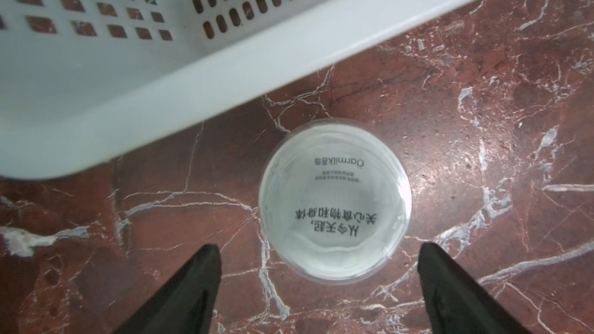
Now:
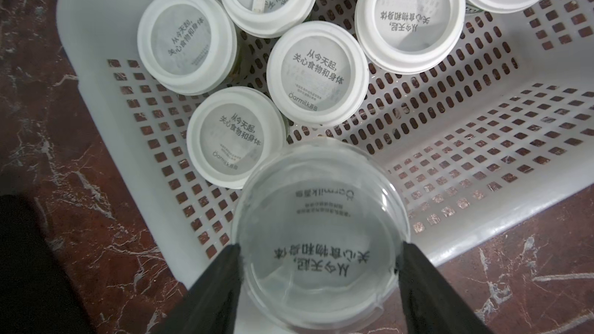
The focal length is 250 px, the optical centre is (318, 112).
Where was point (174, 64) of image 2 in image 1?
out of view
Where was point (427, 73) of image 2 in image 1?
out of view
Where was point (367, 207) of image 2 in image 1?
moved
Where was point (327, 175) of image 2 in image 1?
moved
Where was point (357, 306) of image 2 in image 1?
moved
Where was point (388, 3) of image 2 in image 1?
out of view
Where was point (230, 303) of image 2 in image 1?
on the gripper
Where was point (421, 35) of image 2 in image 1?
out of view
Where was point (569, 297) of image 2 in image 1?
[585, 215]
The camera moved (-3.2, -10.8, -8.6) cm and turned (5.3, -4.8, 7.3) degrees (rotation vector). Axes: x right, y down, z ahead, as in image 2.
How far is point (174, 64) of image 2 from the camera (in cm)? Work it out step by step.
Match in image 1: out of view, so can't triangulate
Depth ≈ 18.5 cm
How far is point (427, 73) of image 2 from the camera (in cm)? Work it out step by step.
Match in image 1: out of view, so can't triangulate
Depth ≈ 23.8 cm
